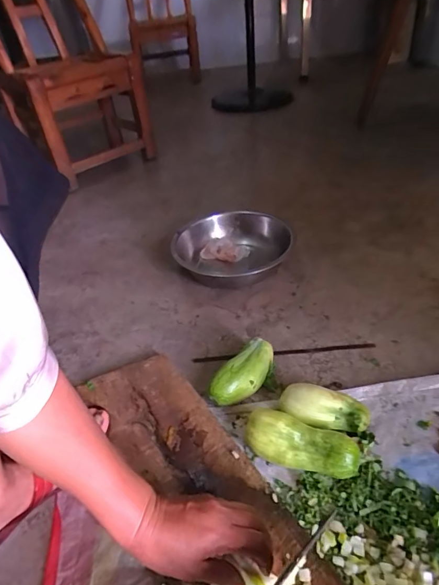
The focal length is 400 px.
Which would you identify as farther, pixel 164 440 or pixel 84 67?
pixel 84 67

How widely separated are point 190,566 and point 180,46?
2.703 m

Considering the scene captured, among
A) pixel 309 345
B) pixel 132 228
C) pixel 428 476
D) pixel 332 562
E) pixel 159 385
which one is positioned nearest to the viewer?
pixel 332 562

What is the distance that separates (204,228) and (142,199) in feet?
1.165

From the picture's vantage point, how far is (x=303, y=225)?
1012 mm

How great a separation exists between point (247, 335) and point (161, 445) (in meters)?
0.252

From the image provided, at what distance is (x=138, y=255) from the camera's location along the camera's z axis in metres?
0.935

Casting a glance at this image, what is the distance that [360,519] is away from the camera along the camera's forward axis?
0.461 m

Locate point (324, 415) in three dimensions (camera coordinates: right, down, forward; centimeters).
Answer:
(14.0, 16.4, 53.9)

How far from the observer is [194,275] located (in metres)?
0.846

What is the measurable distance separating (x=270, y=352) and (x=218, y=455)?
17.4 cm

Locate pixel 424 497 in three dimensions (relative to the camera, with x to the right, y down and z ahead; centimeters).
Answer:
(24.0, 24.0, 47.5)

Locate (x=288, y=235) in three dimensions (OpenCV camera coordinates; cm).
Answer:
(15.0, -12.5, 87.9)

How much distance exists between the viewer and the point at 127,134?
58.23 inches

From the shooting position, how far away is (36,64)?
4.383 feet

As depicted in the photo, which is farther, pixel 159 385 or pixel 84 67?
pixel 84 67

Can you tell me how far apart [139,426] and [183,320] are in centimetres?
24.2

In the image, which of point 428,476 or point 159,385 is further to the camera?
point 159,385

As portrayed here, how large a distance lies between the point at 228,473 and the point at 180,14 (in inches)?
99.52

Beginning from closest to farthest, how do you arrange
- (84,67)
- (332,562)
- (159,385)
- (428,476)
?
(332,562) < (428,476) < (159,385) < (84,67)

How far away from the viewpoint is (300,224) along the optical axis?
1012mm

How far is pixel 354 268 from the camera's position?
2.840ft

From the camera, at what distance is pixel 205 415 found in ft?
1.859
